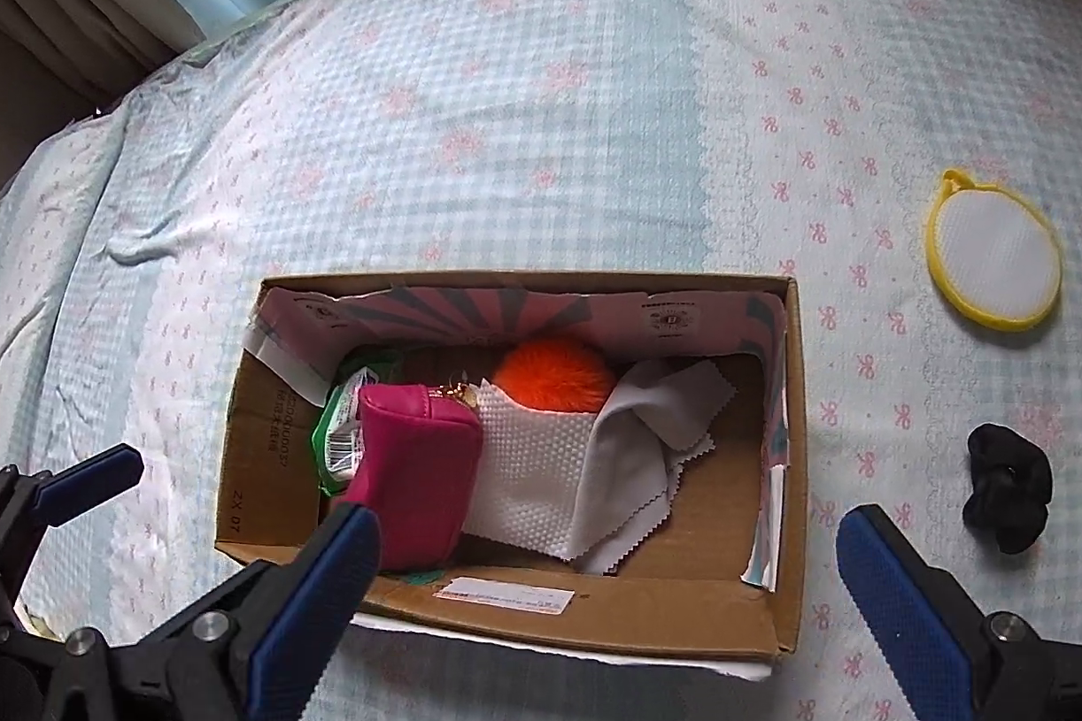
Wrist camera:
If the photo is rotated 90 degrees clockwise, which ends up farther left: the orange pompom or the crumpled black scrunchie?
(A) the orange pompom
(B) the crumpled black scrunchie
B
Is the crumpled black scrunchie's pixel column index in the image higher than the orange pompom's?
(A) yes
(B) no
A
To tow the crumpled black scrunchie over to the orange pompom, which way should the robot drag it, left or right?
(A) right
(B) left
B
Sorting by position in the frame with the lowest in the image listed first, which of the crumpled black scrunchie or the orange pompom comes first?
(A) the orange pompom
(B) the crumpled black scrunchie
B
